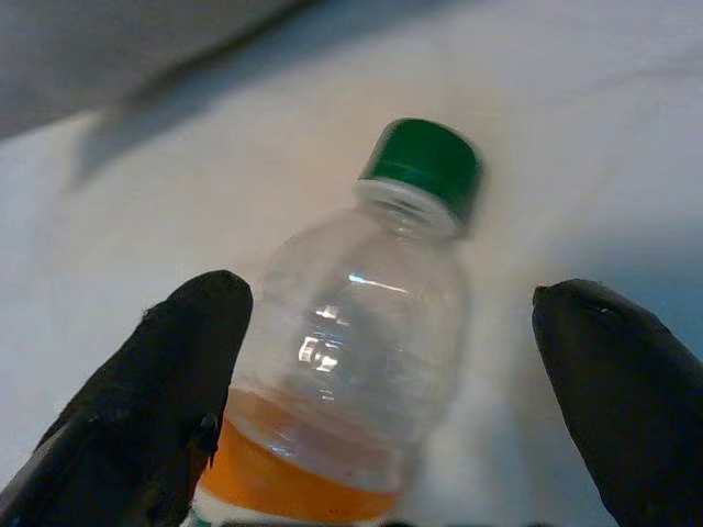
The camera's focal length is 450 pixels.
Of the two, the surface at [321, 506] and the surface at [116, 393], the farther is the surface at [321, 506].
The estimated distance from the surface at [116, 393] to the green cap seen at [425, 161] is 3.6 in.
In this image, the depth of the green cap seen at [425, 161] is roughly 4.7 in.
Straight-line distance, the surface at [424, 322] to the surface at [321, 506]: 2.2 in.
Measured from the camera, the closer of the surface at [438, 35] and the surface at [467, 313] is the surface at [467, 313].
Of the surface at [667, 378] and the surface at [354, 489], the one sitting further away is the surface at [354, 489].
